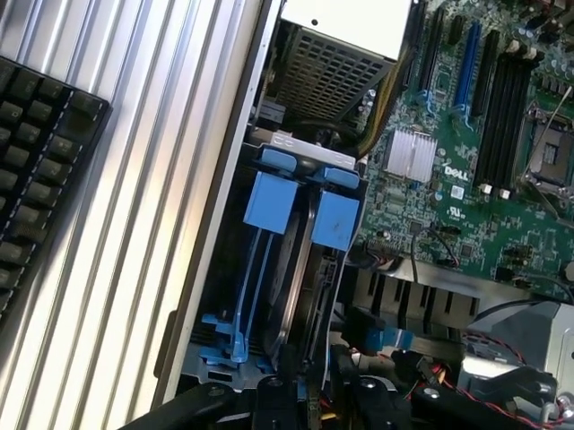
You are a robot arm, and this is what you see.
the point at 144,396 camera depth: 30.7 centimeters.
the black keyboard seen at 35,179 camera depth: 26.1 centimeters.
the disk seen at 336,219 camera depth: 17.4 centimeters.
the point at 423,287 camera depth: 24.8 centimeters.
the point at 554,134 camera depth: 36.2 centimeters.
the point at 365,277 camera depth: 24.2 centimeters.
